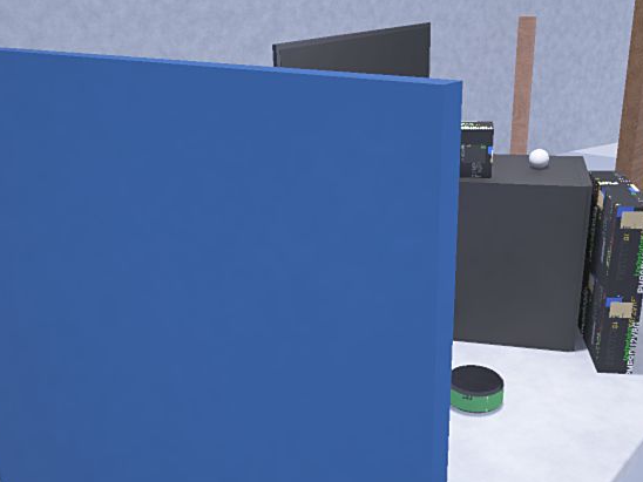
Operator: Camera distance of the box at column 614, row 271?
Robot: approx. 103.9 centimeters
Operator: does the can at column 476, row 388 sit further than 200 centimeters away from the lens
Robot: no
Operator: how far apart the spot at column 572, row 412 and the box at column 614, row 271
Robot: approx. 21.7 centimeters
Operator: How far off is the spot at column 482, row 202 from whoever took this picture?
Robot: approx. 111.4 centimeters
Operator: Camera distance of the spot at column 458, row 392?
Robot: approx. 100.4 centimeters
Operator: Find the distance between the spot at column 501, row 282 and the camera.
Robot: approx. 115.1 centimeters
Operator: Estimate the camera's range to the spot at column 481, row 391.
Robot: approx. 99.8 centimeters
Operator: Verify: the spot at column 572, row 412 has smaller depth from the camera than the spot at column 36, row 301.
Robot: no
